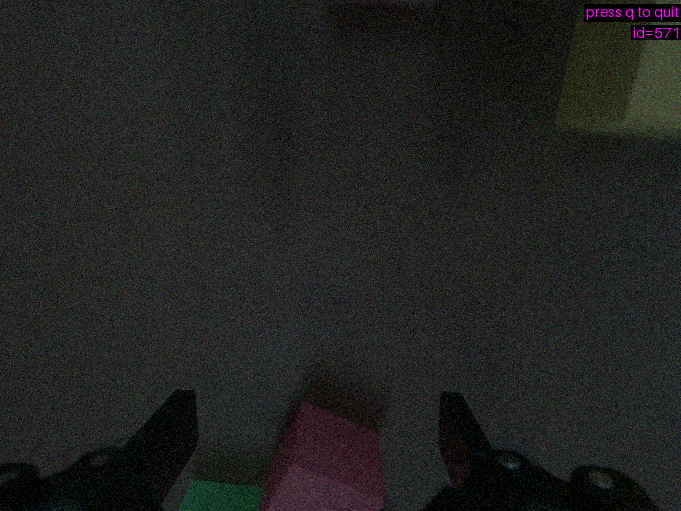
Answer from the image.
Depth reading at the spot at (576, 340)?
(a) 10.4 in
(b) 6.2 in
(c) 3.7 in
a
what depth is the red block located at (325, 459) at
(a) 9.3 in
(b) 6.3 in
a
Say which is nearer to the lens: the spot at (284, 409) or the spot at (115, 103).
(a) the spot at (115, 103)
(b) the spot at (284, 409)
a
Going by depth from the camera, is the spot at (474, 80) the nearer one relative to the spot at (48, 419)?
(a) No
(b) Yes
b
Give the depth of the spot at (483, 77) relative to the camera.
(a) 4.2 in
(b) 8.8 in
b
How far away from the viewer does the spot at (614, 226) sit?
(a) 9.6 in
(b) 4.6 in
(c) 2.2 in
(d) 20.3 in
a
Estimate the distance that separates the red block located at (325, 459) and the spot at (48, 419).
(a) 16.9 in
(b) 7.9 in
b
